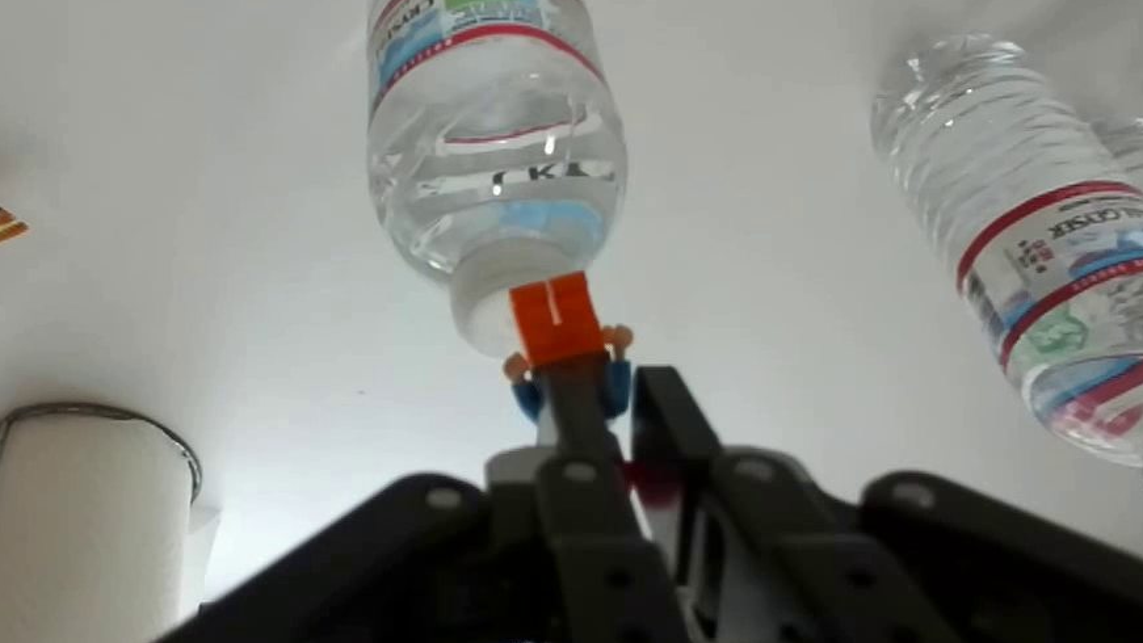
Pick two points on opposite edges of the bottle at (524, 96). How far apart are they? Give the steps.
Real size ~ 5.8 cm
Edges: (371, 98), (611, 96)
Apparent size = sqrt((611 - 371)**2 + (98 - 96)**2) = 240 px
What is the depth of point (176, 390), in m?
0.528
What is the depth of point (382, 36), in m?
0.253
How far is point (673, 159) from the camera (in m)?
0.423
